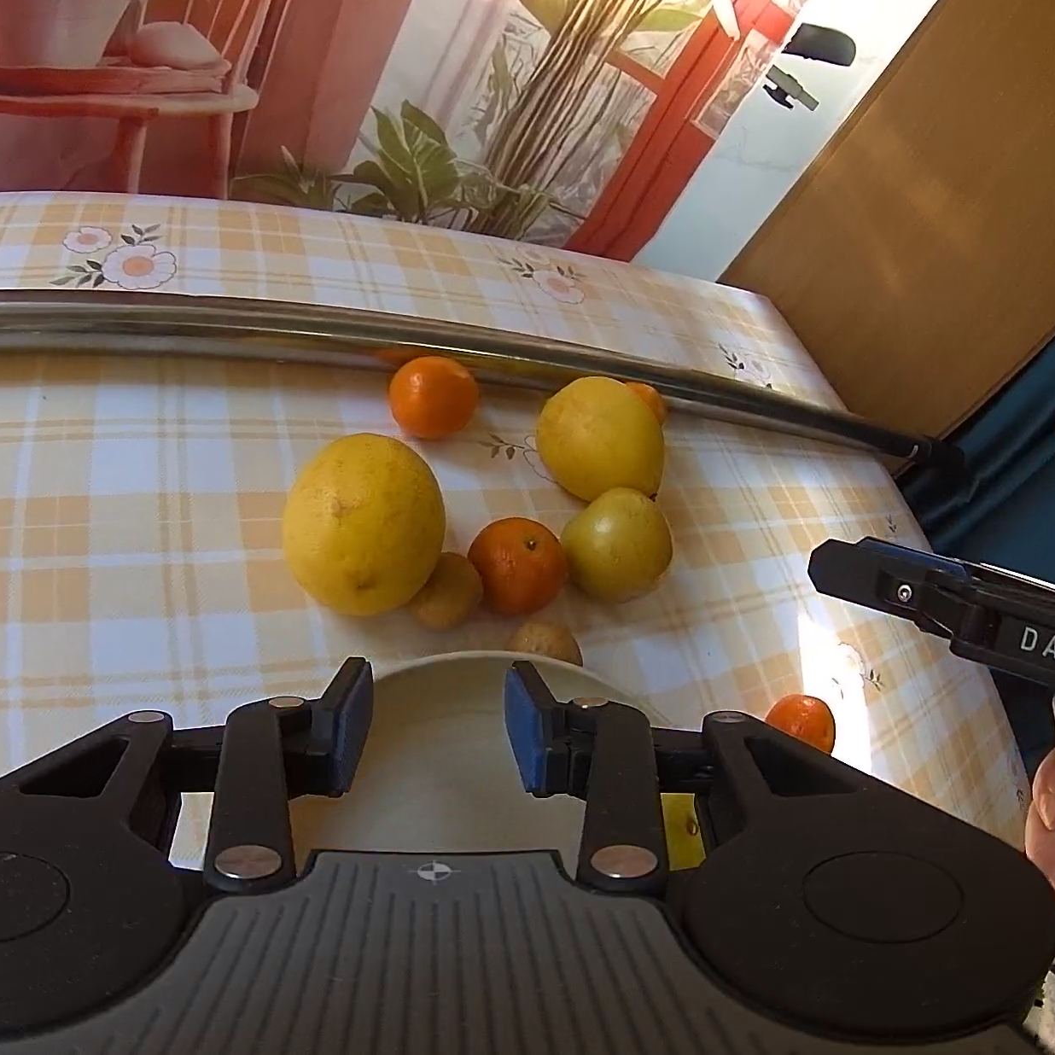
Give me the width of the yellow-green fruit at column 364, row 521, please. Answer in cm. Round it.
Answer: 5cm
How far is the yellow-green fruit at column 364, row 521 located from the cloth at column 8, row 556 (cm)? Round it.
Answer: 13cm
